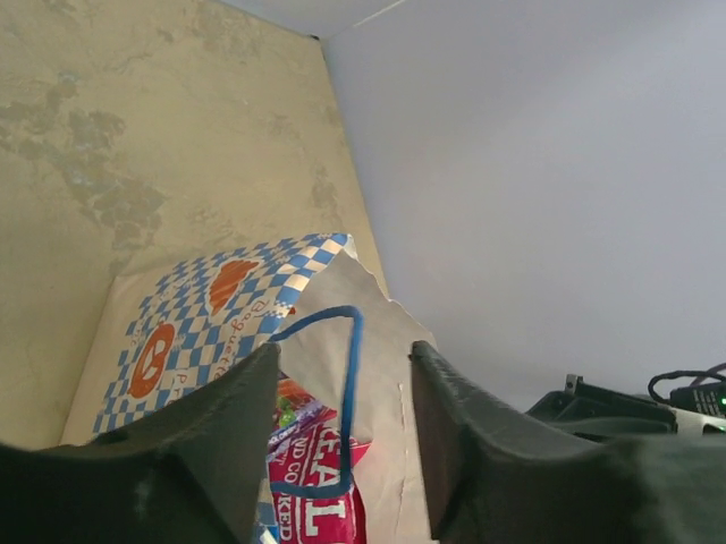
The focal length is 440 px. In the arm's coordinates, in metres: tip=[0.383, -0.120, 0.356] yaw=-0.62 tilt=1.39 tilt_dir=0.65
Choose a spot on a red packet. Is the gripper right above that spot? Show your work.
Red packet: at (330, 521)
Where the gripper would land: left of the image
Offset right in the image ≈ 0.197 m
Offset up in the image ≈ -0.079 m
Image right, in the arm's axes = (cos(yaw), sin(yaw)) = (cos(-0.62), sin(-0.62)) = (0.814, -0.581)
Image up, in the arm's axes = (-sin(yaw), cos(yaw)) = (0.581, 0.814)
Move = offset right * image right + offset up * image up = 0.197 * (0.814, -0.581) + (-0.079) * (0.581, 0.814) = (0.114, -0.179) m
New position = tip + move = (0.383, -0.120) + (0.114, -0.179) = (0.497, -0.299) m
Length of the move = sqrt(0.114^2 + (-0.179)^2) = 0.212 m
Lined up (within 0.02 m)? 0.212 >= 0.02, so no
